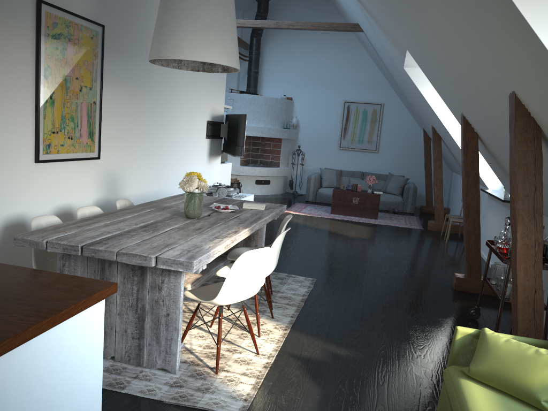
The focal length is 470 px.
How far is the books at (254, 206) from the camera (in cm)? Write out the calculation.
Endpoints: (242, 204), (265, 206)
Real span ≈ 21.7 cm
Span in pixels = √((265 − 242)² + (206 − 204)²) = 23 px
Distance = focal length × real span / span in pixels = 470 × 21.7 / 23 = 443.4 cm
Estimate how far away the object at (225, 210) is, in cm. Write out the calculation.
Endpoints: (212, 208), (238, 209)
Real span ≈ 22.3 cm
Span in pixels = √((238 − 212)² + (209 − 208)²) = 26 px
Distance = focal length × real span / span in pixels = 470 × 22.3 / 26 = 403.1 cm
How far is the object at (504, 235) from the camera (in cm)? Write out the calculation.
Endpoints: (506, 217), (506, 256)
Real span ≈ 31.6 cm
Span in pixels = 256 − 217 = 39 px
Distance = focal length × real span / span in pixels = 470 × 31.6 / 39 = 380.8 cm
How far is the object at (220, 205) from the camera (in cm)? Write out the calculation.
Endpoints: (210, 205), (232, 204)
Real span ≈ 20.6 cm
Span in pixels = √((232 − 210)² + (205 − 204)²) = 22 px
Distance = focal length × real span / span in pixels = 470 × 20.6 / 22 = 440.1 cm
